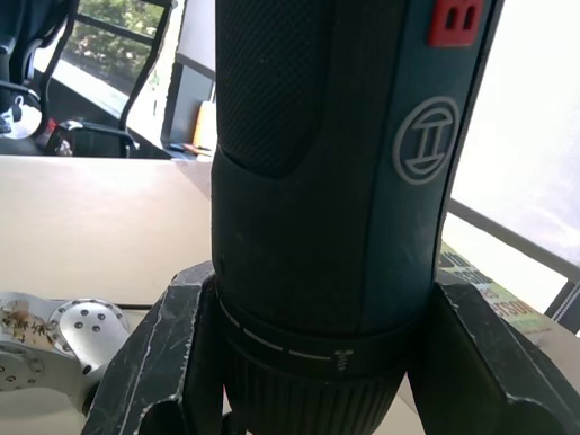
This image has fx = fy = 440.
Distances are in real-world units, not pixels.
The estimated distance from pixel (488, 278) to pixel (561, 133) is 40 centimetres.
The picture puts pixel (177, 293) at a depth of 8 centimetres.
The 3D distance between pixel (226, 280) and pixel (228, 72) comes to 3 centimetres.
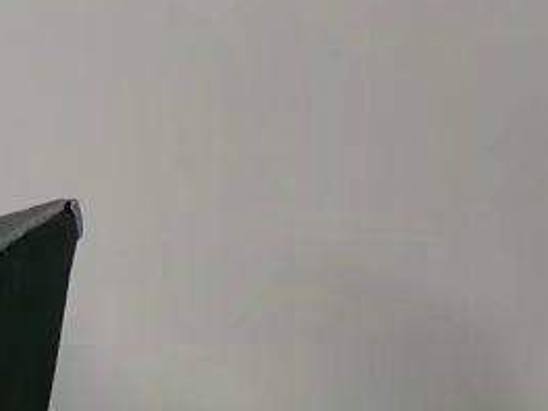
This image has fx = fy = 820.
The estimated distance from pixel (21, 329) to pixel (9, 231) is 1 centimetre.
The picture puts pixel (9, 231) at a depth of 8 centimetres.
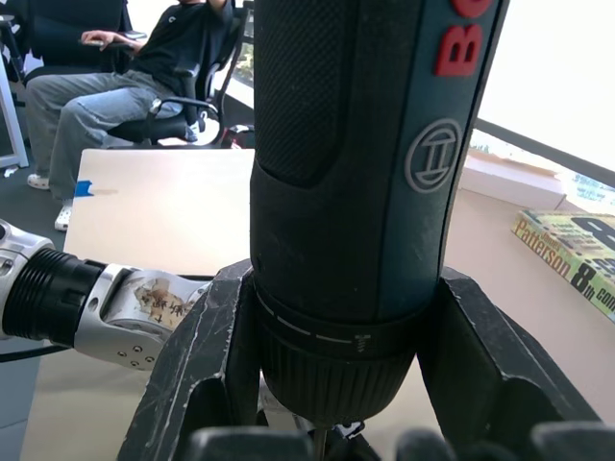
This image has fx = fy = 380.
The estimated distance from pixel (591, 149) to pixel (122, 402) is 96 centimetres.
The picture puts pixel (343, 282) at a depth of 6 centimetres.
